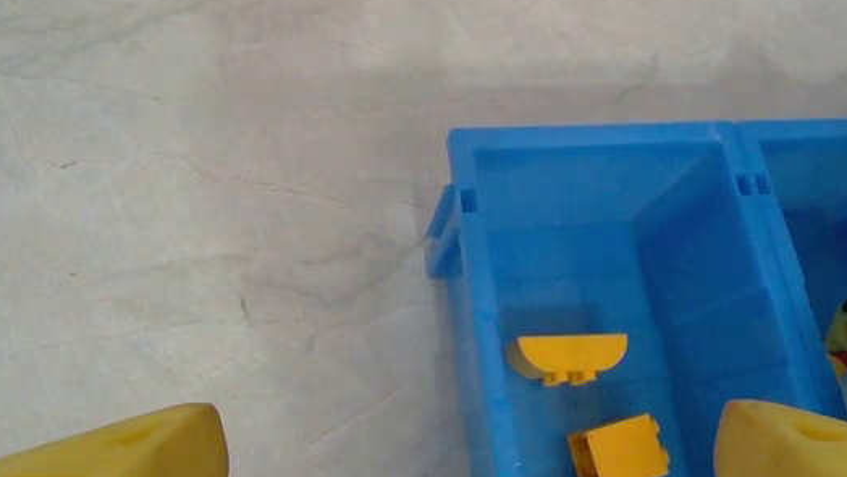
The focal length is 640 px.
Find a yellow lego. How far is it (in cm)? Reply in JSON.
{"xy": [619, 455], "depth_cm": 32.9}
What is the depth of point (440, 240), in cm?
34.3
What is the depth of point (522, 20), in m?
0.471
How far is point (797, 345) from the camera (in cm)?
29.0
